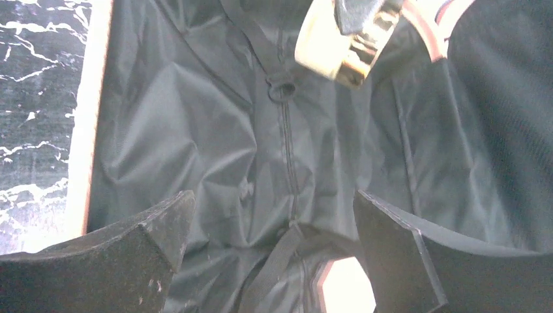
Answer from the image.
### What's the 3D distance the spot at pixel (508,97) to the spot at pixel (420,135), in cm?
roughly 10.7 cm

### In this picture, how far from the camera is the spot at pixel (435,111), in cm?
roughly 37.1 cm

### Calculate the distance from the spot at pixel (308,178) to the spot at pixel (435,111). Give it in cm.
roughly 19.2 cm

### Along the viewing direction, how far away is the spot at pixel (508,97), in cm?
roughly 34.1 cm

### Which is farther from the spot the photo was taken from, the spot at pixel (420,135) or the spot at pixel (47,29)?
the spot at pixel (420,135)

